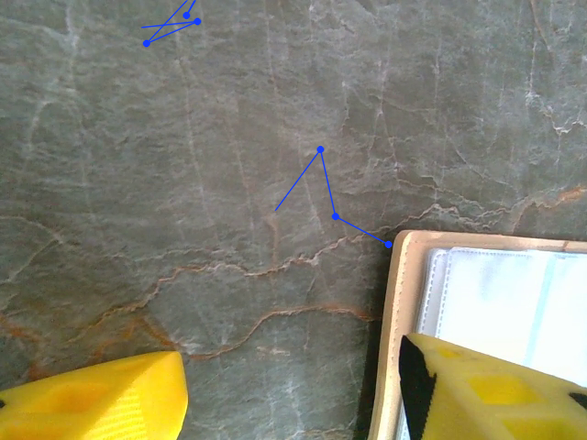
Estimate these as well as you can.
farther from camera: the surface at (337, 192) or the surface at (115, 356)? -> The surface at (337, 192)
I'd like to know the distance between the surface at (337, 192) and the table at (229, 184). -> 3.2 cm
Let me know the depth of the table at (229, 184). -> 8.9 cm
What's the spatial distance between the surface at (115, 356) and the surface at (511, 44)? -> 15.9 cm
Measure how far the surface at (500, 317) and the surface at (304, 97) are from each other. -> 11.4 cm
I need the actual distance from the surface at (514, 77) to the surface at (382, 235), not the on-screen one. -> 8.0 cm
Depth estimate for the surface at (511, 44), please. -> 12.8 cm
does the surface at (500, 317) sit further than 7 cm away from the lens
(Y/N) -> Y
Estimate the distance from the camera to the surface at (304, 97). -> 9.4 cm
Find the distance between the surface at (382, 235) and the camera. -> 11.4 cm
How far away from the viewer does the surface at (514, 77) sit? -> 13.1 cm
